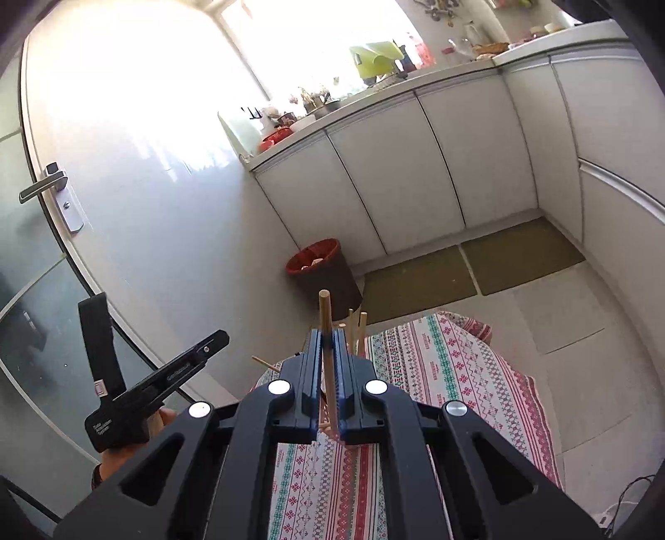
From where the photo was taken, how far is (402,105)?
815 mm

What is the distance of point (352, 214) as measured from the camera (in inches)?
44.89

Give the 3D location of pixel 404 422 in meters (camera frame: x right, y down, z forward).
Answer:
(0.022, 0.042, 0.062)

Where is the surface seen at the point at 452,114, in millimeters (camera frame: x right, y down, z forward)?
(491, -633, 778)

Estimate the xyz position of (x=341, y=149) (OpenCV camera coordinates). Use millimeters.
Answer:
(54, -519, 978)

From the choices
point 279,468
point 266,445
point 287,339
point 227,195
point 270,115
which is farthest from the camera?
point 270,115

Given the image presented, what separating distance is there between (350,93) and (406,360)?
1530 mm

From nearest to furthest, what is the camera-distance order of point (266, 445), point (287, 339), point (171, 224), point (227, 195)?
point (266, 445), point (171, 224), point (227, 195), point (287, 339)

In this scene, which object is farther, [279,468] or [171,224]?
[171,224]

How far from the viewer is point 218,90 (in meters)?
1.00

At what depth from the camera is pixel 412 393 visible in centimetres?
40.7

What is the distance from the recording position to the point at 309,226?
1225 millimetres

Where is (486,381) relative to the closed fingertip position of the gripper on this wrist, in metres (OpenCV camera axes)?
(0.267, 0.146, 0.218)

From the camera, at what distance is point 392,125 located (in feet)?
2.87

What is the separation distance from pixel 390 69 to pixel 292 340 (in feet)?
4.79

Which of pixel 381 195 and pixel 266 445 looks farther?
pixel 381 195

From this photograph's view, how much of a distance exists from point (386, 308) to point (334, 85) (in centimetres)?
136.2

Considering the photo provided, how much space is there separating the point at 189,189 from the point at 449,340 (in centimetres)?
89.1

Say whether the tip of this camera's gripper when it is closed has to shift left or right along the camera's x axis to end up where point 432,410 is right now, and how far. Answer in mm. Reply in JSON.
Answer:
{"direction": "right", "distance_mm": 33}

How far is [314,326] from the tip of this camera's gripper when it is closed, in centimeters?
108.9

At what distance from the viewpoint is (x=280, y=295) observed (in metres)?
1.07

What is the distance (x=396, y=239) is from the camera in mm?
1171

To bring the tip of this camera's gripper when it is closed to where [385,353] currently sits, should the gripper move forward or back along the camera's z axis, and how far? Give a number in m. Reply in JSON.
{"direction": "forward", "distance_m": 0.379}

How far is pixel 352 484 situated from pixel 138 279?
65.7 cm

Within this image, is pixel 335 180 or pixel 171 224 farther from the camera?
pixel 335 180

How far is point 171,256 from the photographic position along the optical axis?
646 millimetres

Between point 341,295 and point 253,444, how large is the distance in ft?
3.44
